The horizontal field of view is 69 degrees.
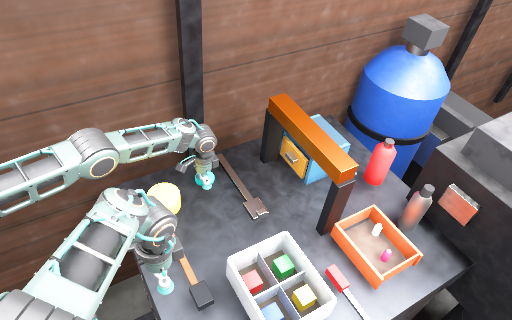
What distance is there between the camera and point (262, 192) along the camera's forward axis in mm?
1236

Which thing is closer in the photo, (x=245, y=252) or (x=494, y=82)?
(x=245, y=252)

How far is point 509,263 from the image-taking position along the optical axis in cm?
101.1

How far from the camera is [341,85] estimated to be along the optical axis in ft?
5.184

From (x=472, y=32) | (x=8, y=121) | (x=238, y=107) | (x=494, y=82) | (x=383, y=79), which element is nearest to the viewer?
(x=8, y=121)

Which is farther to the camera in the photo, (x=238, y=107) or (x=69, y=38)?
(x=238, y=107)

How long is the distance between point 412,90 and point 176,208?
990 millimetres

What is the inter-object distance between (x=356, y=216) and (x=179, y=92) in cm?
67.3

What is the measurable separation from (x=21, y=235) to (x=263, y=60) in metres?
0.992

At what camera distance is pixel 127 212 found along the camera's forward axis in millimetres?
508

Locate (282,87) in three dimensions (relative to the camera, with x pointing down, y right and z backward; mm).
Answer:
(-274, 100, -1399)

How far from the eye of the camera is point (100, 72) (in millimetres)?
993

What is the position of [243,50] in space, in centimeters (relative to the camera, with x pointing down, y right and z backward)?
(-35.1, -4.0, -119.0)

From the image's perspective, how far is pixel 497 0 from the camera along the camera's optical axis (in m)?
1.772

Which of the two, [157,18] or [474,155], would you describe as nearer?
[157,18]

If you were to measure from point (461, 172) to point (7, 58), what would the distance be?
120.4 centimetres

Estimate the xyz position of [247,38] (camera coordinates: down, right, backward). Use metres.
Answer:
(-0.382, -0.027, -1.167)

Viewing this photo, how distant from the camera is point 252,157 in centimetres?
134.8

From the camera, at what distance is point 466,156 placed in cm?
107.9

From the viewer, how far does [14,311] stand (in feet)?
0.920

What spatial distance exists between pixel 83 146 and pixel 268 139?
60.8cm

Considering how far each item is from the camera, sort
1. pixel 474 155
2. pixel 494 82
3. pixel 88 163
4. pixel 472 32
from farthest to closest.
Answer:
pixel 494 82 → pixel 472 32 → pixel 474 155 → pixel 88 163

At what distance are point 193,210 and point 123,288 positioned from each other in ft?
2.994
